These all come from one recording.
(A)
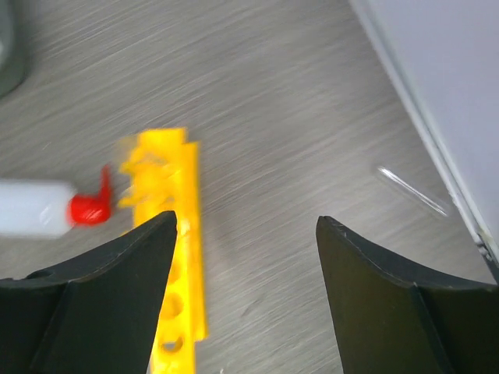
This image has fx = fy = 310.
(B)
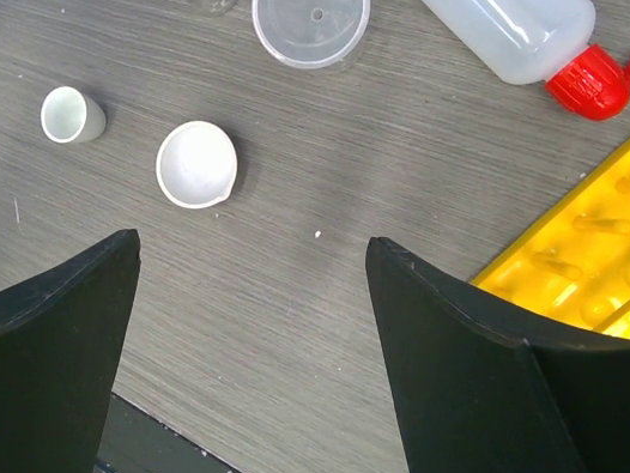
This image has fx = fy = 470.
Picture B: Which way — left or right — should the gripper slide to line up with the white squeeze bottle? Right.
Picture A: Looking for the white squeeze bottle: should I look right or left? Left.
